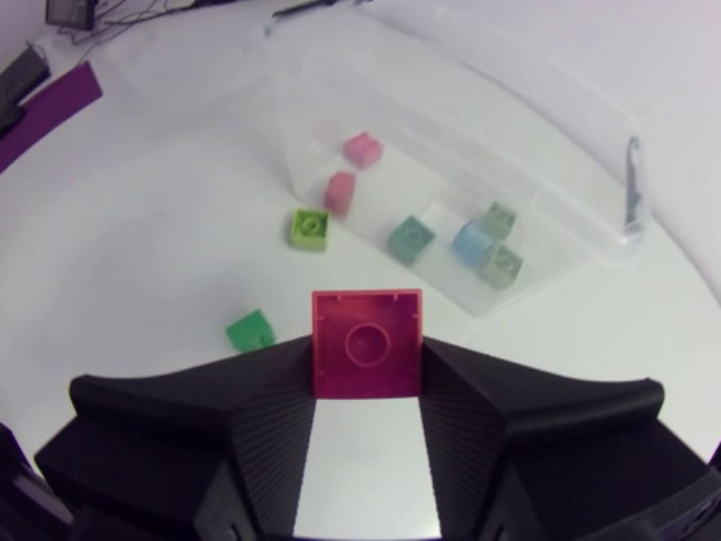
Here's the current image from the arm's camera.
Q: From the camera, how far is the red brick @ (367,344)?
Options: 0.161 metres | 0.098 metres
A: 0.098 metres
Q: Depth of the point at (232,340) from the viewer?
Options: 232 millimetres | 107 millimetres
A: 232 millimetres
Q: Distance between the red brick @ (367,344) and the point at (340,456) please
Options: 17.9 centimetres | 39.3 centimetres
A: 17.9 centimetres
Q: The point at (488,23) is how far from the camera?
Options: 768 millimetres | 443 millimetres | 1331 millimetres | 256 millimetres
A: 443 millimetres
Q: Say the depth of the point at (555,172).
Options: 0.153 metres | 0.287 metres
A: 0.287 metres
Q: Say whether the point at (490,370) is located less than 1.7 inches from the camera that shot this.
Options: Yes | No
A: No
